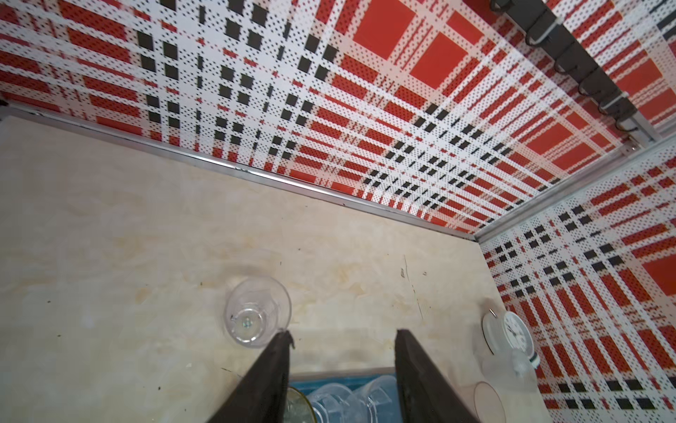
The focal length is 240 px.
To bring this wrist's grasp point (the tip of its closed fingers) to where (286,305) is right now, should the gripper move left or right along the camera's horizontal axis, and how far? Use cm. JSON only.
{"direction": "left", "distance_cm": 9.5}

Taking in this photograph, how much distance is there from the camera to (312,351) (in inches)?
15.52

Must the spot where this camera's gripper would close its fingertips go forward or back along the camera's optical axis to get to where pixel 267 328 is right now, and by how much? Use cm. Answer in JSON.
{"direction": "forward", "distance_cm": 28.1}

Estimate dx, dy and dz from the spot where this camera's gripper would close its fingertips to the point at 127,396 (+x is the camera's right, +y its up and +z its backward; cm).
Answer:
(-24.9, -15.3, -18.1)

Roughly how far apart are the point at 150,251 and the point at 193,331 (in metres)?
0.132

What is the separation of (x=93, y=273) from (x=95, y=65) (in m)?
0.296

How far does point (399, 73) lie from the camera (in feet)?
1.368

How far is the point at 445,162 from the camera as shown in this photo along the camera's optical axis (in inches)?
23.88

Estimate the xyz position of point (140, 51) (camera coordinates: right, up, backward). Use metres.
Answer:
(-0.303, 0.222, -0.357)

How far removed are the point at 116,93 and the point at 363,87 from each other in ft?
1.393

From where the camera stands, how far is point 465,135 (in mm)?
541

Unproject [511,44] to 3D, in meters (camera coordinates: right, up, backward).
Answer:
(0.277, 0.251, -0.388)

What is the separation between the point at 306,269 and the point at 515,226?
0.723m

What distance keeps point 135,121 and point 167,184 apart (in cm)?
14.1

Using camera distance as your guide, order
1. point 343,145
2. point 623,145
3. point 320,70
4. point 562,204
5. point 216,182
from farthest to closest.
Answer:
point 562,204 > point 623,145 > point 343,145 > point 216,182 > point 320,70

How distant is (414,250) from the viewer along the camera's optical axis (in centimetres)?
64.6

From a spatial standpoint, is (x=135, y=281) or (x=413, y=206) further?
(x=413, y=206)

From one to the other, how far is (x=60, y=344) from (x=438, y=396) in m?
0.418

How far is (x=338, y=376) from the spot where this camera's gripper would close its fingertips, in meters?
0.363

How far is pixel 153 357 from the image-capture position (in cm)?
30.2

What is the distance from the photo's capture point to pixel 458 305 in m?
0.616

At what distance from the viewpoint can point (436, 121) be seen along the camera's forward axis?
506 mm

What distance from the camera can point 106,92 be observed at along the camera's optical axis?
399mm

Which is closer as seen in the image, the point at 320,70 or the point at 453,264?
the point at 320,70

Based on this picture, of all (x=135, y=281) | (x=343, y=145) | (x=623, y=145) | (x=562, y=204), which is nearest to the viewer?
(x=135, y=281)

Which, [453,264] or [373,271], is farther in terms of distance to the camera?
[453,264]

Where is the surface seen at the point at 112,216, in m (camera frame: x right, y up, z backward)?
(-0.348, -0.011, -0.359)
